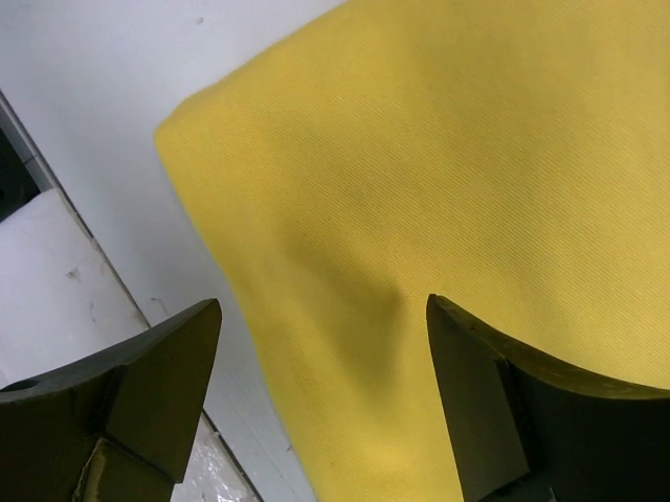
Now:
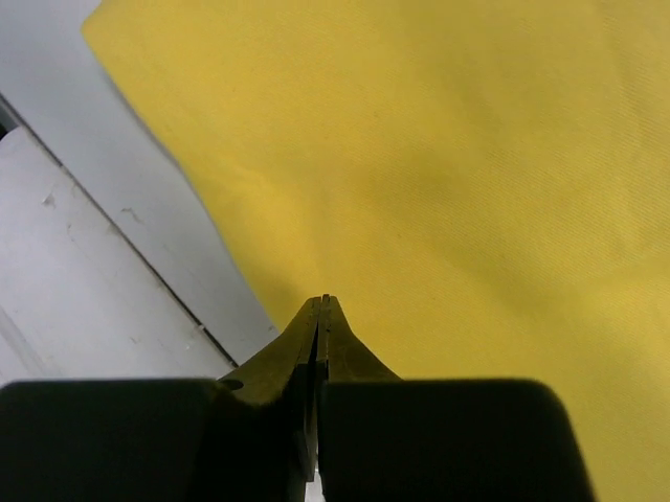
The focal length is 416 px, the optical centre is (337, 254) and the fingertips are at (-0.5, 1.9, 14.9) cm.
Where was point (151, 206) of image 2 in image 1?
[184, 305]
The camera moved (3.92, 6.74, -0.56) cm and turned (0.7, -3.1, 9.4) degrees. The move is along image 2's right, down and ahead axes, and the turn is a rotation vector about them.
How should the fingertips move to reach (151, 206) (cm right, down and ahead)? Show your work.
In image 1: (184, 305)
Lens distortion: small
Corrected for the turn = (184, 305) rotated by (-0.7, 3.1, -9.4) degrees = (219, 331)
Disparity in y = 331 − 206 = 125 px
Pixels from centre = 331 − 254 = 77 px
Depth = (focal length × move down − pixels from centre × move ahead) / disparity = (416 × 6.74 − 77 × (-0.56)) / 125 = (2803.84 − (-43.12)) / 125 = 2846.96 / 125 = 22.8 cm
Right of the camera = (x − centre x) × depth / focal length = (151 − 337) × 22.8 / 416 = -10.2 cm
Down from the camera = (y − centre y) × depth / focal length = (206 − 254) × 22.8 / 416 = -2.6 cm
From the fingertips = (right, down, depth) − fingertips = (-10.2, -2.6, 22.8) − (-0.5, 1.9, 14.9) = (-9.7, -4.5, 7.9) cm
Is that point where the fingertips would close? no
